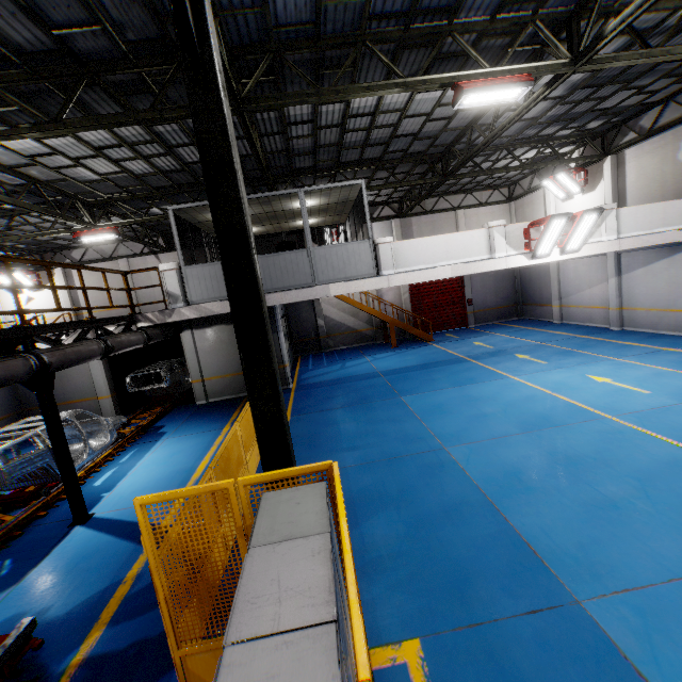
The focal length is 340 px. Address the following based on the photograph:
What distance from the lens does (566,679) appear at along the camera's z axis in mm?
3230

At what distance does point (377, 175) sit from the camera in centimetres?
1673

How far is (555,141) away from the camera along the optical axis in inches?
604

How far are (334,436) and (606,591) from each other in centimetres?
640

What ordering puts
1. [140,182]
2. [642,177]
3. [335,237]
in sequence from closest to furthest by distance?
1. [140,182]
2. [642,177]
3. [335,237]

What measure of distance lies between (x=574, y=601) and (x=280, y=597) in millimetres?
3906

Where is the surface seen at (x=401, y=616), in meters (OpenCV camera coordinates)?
(0.72, 3.30, 4.09)

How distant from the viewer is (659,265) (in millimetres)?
14242

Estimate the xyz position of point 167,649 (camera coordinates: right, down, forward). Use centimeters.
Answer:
(-210, 374, 413)

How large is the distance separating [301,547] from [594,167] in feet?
69.9

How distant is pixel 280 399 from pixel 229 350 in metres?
10.8

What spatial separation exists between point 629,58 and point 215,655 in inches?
520

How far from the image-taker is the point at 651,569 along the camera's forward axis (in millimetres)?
4180

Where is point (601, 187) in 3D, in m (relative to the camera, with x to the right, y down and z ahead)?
(12.45, -7.36, 16.30)

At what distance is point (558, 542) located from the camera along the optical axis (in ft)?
15.7

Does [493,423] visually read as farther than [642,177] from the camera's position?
No

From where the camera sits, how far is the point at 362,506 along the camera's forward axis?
246 inches

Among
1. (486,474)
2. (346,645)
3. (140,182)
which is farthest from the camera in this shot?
(140,182)

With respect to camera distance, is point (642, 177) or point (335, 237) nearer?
point (642, 177)

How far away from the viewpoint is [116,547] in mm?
6191

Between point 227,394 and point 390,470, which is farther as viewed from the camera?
point 227,394

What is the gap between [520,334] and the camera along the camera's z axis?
62.7 feet

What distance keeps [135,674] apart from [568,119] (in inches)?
762
